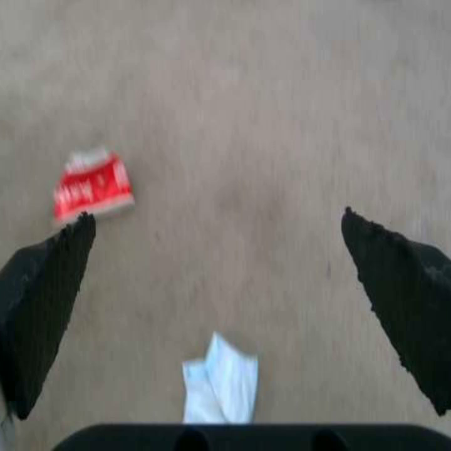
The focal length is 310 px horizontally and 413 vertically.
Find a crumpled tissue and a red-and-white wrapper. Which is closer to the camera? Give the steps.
Crumpled tissue: at (221, 386), depth ≈ 43.1 cm
Red-and-white wrapper: at (92, 186), depth ≈ 60.9 cm
Compare the depths: 43.1 < 60.9
Closer to the camera: crumpled tissue
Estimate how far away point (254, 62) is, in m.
0.841
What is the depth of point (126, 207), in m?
0.625
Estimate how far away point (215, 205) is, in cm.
61.4
